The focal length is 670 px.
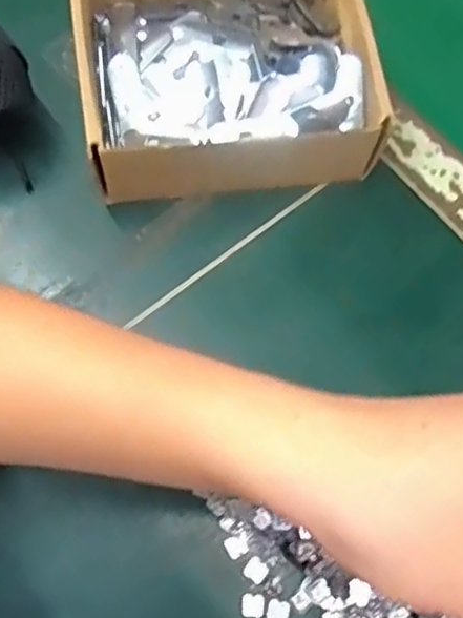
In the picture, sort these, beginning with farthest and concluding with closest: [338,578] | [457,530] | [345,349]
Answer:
[345,349], [338,578], [457,530]

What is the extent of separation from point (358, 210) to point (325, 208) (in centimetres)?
2.0

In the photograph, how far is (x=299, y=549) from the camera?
1.120 feet

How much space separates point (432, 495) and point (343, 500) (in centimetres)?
2.9

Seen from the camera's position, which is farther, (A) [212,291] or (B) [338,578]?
(A) [212,291]

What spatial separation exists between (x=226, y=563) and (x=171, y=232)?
186 mm

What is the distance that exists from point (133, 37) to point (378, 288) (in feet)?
0.724

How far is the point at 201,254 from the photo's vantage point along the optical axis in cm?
39.6

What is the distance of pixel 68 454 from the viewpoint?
0.281m

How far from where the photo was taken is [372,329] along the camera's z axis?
38.6cm

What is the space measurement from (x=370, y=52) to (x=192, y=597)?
0.307 m

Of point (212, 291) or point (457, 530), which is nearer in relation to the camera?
point (457, 530)

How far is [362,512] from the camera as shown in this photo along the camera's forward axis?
23.2 cm

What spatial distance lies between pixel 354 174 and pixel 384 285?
0.230ft

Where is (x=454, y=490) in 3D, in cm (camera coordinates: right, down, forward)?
(7.4, 6.0, 22.7)

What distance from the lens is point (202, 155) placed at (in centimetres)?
37.4

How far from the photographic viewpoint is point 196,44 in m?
0.411

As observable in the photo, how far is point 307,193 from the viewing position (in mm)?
411

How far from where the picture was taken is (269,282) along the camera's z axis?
395 millimetres

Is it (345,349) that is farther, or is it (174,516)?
(345,349)

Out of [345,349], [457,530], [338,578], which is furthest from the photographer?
[345,349]

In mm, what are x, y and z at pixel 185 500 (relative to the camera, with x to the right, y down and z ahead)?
(-24, 98, 346)

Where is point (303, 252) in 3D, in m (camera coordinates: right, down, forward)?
(0.043, -0.033, 0.401)
